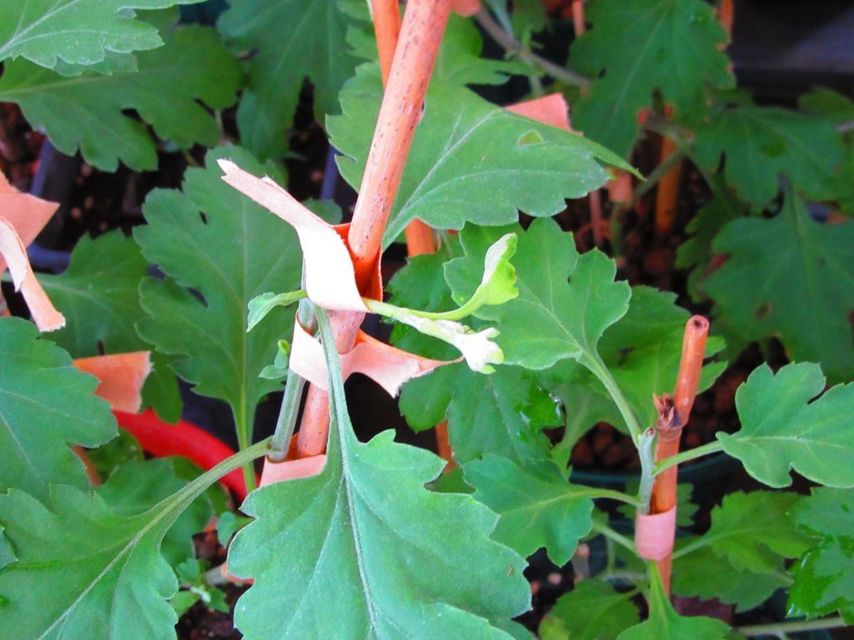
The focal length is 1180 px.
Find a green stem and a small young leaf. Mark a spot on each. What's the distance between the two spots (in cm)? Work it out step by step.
Green stem: pixel (290, 396), depth ≈ 28.4 cm
Small young leaf: pixel (546, 296), depth ≈ 31.3 cm
Gap in the image plane ≈ 6.9 cm
Depth gap = 31.3 − 28.4 = 2.9 cm
Total distance = √(gap in the image plane² + depth gap²) = √(6.9² + 2.9²) = 7.5 cm
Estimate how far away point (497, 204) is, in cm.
29.8
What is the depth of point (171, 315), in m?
0.349
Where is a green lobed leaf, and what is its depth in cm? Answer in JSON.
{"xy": [470, 158], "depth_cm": 30.6}
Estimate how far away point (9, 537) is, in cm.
27.8
